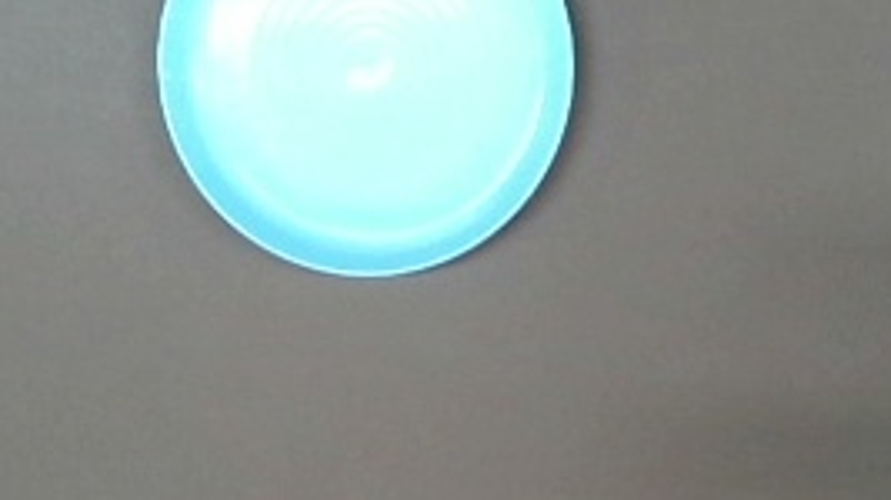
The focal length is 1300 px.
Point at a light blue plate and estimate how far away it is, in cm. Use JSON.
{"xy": [362, 31], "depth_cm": 57.8}
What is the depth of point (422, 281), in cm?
60.3
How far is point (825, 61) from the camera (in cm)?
57.6
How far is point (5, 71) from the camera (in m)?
0.598
